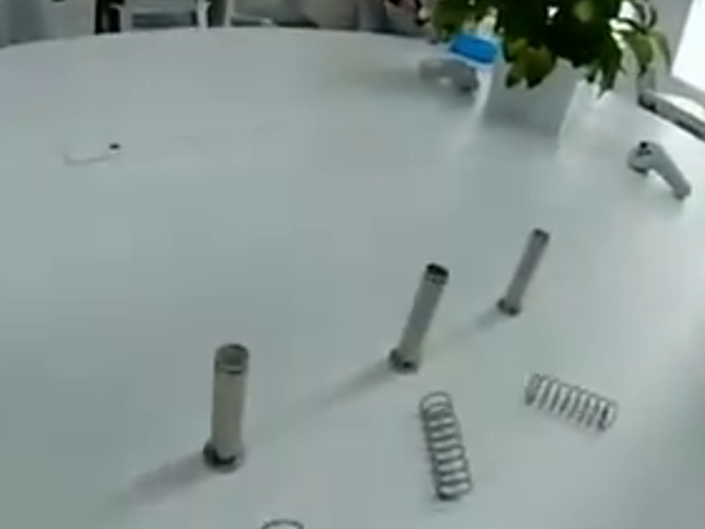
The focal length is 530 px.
| which farther the spot at (18, 159) or the spot at (691, 229) | spot at (691, 229) |
| measured depth of the spot at (402, 427) (millimeters) | 234 |
| depth reading for the spot at (71, 307) (millimeters) | 252 |
| d(the spot at (71, 307), the spot at (23, 422)) (millimeters) | 80 |
| camera-to-spot at (124, 89) distance (millimeters) | 587 |
| depth reading for the spot at (23, 422) (millimeters) | 186 |
| the spot at (282, 422) camera range (millimeters) | 221 |
| direct distance the spot at (124, 89)–the spot at (691, 229) (millimeters) | 748 |
